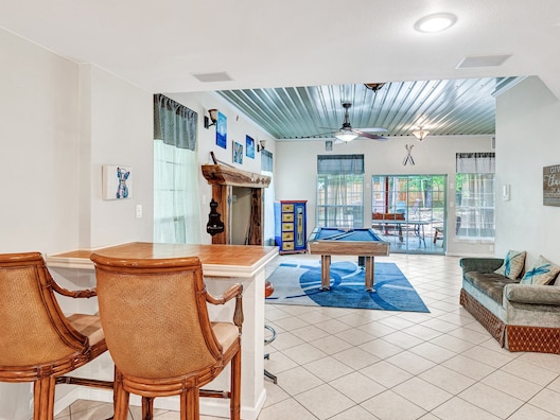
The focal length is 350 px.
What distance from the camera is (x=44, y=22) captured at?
6.24 ft

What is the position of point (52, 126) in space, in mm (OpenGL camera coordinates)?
(-1482, 544, -2276)

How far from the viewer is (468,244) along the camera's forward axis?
27.3 ft

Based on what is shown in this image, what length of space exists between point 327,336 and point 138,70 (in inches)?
119

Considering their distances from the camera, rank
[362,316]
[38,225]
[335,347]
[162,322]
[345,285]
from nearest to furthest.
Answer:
[162,322], [38,225], [335,347], [362,316], [345,285]

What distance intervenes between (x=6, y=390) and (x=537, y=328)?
415 centimetres

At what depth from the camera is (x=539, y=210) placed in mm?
3670

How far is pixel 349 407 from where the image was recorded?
7.86ft

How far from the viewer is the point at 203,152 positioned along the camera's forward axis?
460cm

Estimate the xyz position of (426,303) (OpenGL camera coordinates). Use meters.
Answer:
(2.01, -1.28, -4.73)

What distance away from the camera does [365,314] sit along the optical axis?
431 cm

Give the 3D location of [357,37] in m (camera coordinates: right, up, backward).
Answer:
(0.47, 1.03, -2.04)

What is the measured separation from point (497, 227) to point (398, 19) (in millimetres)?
3885

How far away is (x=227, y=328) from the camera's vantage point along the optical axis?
1868mm

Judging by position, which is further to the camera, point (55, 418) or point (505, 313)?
point (505, 313)

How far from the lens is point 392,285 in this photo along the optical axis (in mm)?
5585

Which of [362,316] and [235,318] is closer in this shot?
[235,318]

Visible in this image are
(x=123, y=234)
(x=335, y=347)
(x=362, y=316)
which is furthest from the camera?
(x=362, y=316)

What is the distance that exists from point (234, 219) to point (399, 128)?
4.16m

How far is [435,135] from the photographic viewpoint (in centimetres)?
839

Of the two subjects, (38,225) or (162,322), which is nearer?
(162,322)

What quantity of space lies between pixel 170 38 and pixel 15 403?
2.35 metres

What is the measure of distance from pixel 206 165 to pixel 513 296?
3.68 metres
